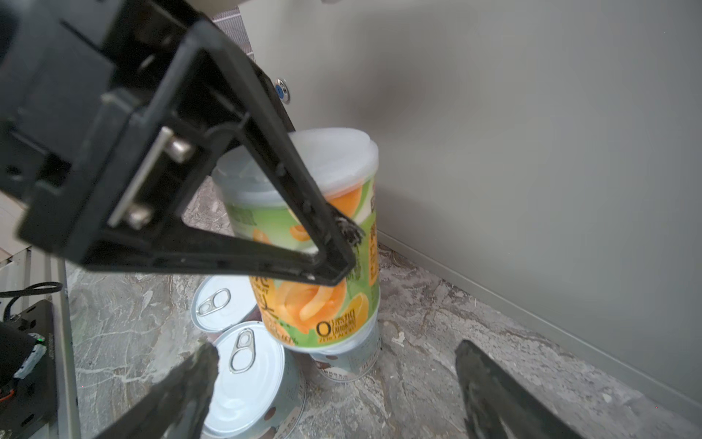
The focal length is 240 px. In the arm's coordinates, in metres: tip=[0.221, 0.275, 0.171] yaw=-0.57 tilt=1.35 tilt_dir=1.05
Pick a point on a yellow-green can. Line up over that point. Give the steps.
Yellow-green can: at (304, 297)
Going straight down, the gripper lands: below the image
Gap right in the image ≈ -0.010 m
Gap up in the image ≈ 0.022 m
Image right, in the arm's axes = (cos(yaw), sin(yaw)) = (cos(-0.57), sin(-0.57)) = (0.842, -0.540)
Image up, in the arm's axes = (-sin(yaw), cos(yaw)) = (0.540, 0.842)
Move = gap right * image right + gap up * image up = -0.010 * (0.842, -0.540) + 0.022 * (0.540, 0.842) = (0.003, 0.024) m
Target = tip + move = (0.221, 0.275) + (0.003, 0.024) = (0.224, 0.299) m
Distance to move = sqrt(0.003^2 + 0.024^2) = 0.024 m
Already lined up (within 0.02 m)? 0.024 >= 0.02, so no
